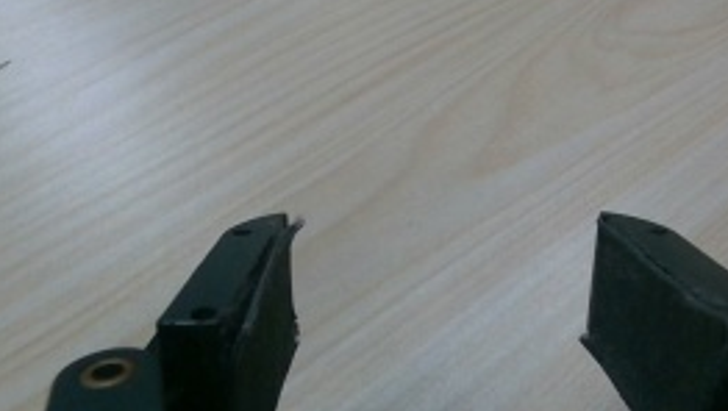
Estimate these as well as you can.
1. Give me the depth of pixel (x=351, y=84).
20.7 centimetres
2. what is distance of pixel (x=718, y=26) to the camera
21.2 centimetres
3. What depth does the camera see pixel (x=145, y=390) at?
6.5 centimetres
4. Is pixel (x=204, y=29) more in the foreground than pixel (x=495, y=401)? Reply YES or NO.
NO
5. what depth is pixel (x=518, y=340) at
14.2 centimetres
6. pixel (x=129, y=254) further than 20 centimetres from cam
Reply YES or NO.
NO
